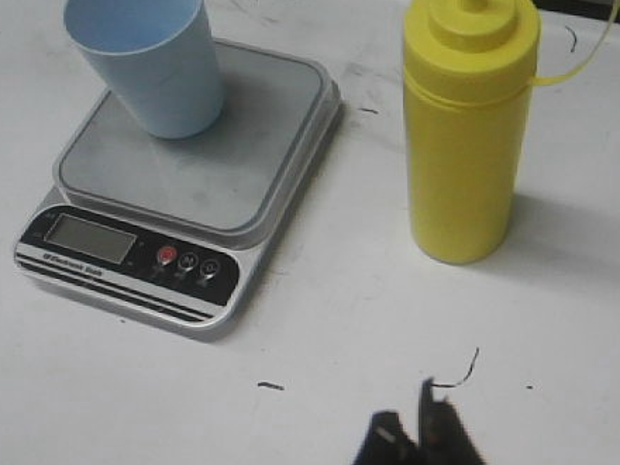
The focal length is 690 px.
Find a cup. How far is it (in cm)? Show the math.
Location: (135, 17)
Edges: (106, 81), (204, 13)
Size in pixels = √((204 − 106)² + (81 − 13)²) = 119 px
Physical size ≈ 6.6 cm
Distance from the camera = focal length × physical size / size in pixels = 690 × 6.6 / 119 = 38.3 cm
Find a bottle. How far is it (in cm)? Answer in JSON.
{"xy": [471, 24], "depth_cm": 28.7}
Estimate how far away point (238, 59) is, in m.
0.470
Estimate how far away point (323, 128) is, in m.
0.459
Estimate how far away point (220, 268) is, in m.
0.411
